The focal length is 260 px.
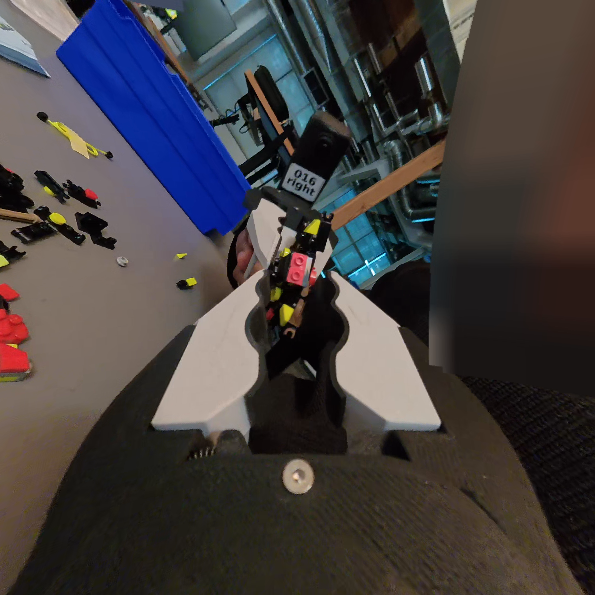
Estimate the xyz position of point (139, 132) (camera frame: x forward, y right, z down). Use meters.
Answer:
(0.368, -0.218, -0.228)

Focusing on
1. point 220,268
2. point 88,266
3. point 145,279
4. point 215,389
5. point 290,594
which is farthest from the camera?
point 220,268

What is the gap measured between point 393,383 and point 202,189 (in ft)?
1.383

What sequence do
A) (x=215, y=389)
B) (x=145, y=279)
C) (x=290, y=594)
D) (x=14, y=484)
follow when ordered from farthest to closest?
1. (x=145, y=279)
2. (x=14, y=484)
3. (x=215, y=389)
4. (x=290, y=594)

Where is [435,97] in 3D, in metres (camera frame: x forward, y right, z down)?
(2.562, 1.363, -1.974)

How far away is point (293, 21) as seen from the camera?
195.52 inches

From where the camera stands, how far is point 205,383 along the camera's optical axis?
7.3 centimetres

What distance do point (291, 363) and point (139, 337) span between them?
0.264 metres

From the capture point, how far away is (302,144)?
0.253 m

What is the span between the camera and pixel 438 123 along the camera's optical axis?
8.368 ft

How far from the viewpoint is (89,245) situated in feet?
0.648

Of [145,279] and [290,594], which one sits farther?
[145,279]

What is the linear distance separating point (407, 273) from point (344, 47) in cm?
495.2

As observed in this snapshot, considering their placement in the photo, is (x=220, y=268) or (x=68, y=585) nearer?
(x=68, y=585)

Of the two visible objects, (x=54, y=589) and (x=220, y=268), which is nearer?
(x=54, y=589)

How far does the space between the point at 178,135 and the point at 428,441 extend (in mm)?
451

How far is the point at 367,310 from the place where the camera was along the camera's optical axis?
101 mm

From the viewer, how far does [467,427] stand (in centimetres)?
6.2

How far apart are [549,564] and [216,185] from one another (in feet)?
1.488

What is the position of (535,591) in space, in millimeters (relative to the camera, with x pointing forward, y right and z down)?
(37, 35, 43)

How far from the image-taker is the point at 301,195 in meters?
0.291

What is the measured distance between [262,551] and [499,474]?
0.161ft

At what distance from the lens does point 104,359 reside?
15.6 cm
